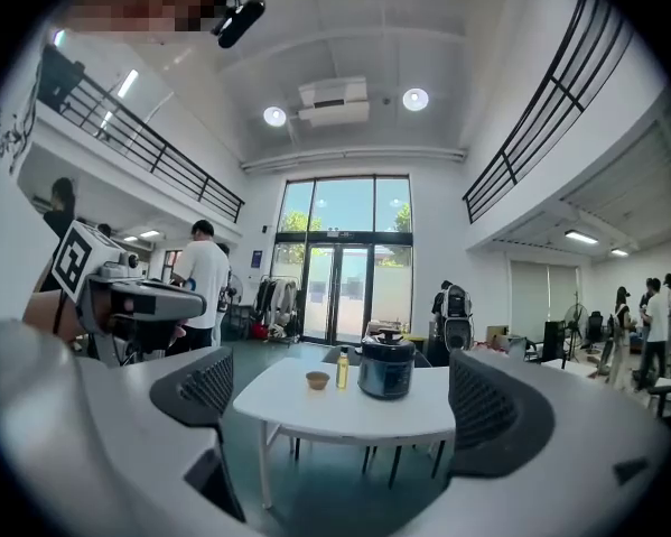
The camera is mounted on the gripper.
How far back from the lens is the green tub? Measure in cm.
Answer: Not in the image
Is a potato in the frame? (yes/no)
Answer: No
